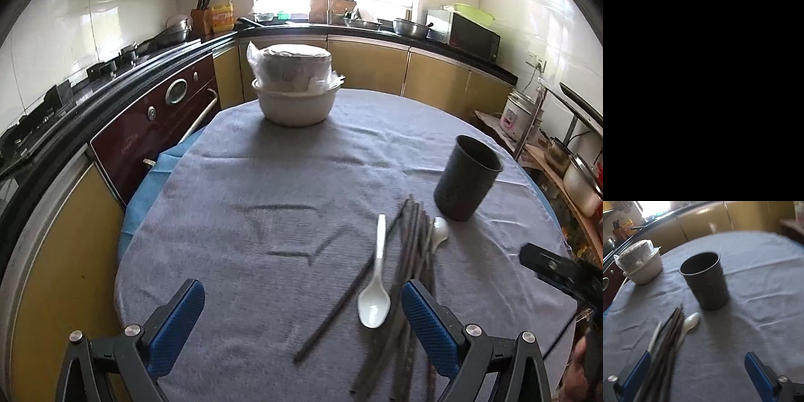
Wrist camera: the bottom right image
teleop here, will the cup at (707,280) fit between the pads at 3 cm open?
no

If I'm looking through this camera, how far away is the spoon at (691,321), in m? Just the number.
0.272

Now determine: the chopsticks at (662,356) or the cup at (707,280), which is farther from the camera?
chopsticks

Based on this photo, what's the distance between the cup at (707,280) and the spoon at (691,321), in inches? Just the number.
3.8

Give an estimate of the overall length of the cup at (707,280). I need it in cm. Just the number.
12.5

